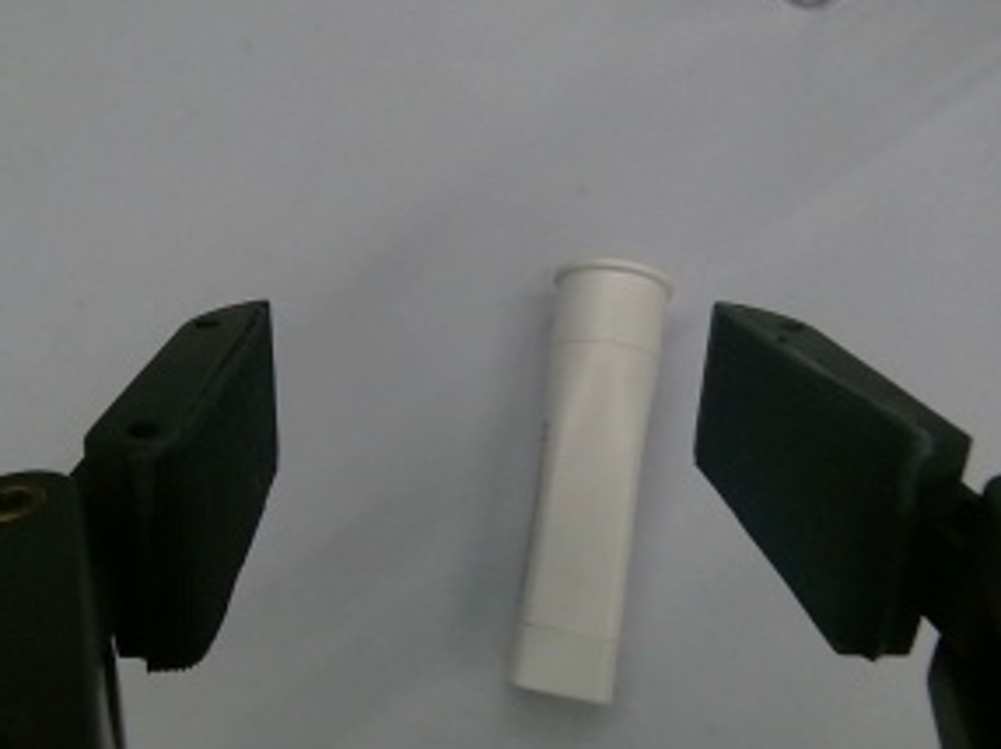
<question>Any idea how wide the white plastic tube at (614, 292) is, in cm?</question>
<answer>about 1.8 cm</answer>
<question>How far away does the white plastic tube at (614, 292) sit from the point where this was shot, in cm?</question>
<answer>about 16.1 cm</answer>
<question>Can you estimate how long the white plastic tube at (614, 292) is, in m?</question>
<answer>about 0.088 m</answer>
